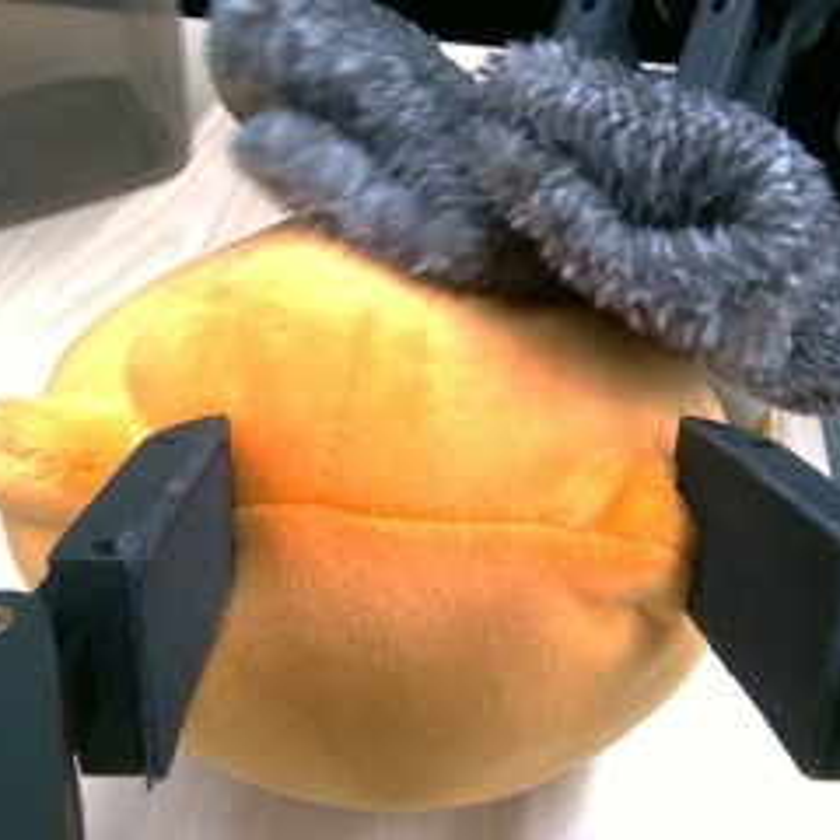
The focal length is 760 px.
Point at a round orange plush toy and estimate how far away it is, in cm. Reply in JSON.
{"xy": [379, 579], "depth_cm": 9.0}
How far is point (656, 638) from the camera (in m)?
0.096
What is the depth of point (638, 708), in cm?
10.1
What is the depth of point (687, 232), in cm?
10.2
